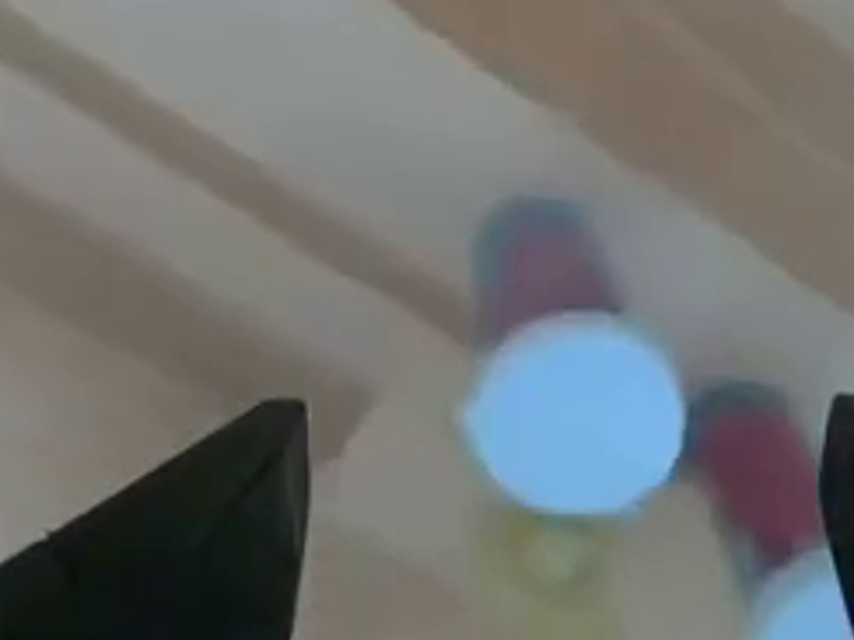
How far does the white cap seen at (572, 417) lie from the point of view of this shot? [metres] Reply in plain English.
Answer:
From the lens, the white cap seen at (572, 417) is about 0.14 m away.
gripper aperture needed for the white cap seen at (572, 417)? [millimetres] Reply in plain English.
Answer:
From the image, the width of the white cap seen at (572, 417) is estimated at 27 mm.
